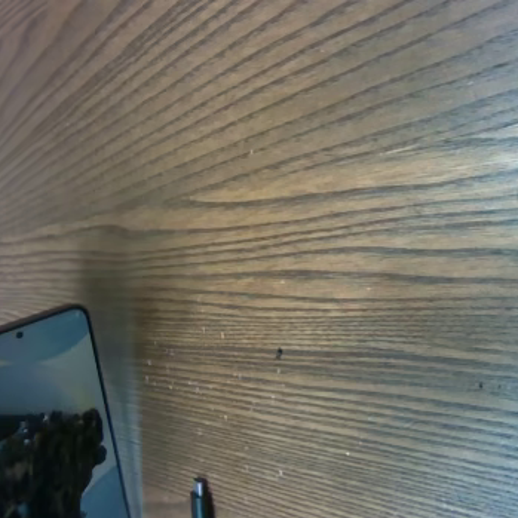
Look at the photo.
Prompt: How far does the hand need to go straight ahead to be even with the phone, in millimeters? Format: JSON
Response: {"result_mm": 111}

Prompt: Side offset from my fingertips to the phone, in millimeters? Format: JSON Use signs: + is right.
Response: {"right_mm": -142}

